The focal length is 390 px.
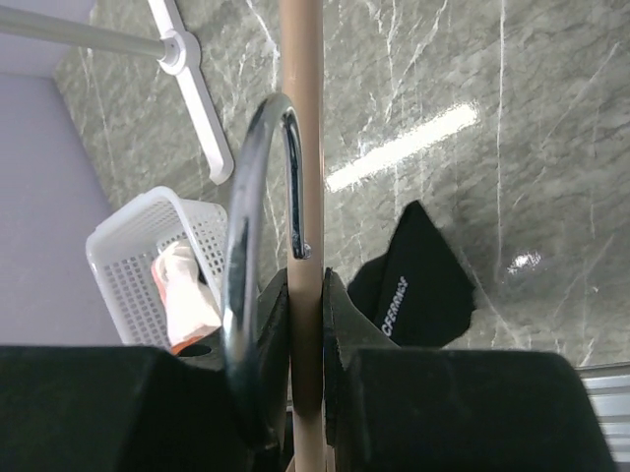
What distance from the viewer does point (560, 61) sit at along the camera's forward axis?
324 mm

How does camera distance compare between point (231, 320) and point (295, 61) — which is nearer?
point (231, 320)

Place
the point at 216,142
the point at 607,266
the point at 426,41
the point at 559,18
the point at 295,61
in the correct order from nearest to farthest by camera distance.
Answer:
the point at 295,61
the point at 559,18
the point at 607,266
the point at 426,41
the point at 216,142

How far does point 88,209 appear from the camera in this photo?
28.38 inches

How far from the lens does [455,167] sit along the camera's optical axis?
0.390m

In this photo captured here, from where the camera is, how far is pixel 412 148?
0.407m

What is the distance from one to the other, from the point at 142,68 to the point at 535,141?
1.844 ft

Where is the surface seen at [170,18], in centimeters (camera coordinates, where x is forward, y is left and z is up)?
(51.5, 20.4, 29.1)

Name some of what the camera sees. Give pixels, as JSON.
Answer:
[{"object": "tan hanger", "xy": [301, 118]}, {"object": "black briefs", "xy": [418, 285]}]

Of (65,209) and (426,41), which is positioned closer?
(426,41)

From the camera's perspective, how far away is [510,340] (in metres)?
0.402

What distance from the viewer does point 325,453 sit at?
0.130 metres

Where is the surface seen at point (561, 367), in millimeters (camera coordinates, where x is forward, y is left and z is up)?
(33, -21, -12)

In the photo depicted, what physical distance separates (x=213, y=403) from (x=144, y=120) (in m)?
0.666

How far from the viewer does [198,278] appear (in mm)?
557

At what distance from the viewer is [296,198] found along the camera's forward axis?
0.351 ft

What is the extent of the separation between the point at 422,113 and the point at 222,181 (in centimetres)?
28.1

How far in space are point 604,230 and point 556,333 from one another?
0.111 meters
